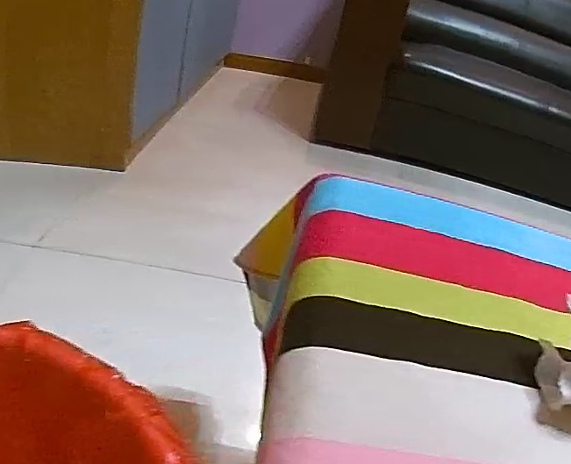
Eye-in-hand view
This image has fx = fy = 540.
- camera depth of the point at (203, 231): 118 cm.
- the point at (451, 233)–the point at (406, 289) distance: 10 cm.
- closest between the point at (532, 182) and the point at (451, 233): The point at (451, 233).
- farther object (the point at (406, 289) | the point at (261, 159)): The point at (261, 159).
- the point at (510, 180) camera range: 168 cm.
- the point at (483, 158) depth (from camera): 166 cm.
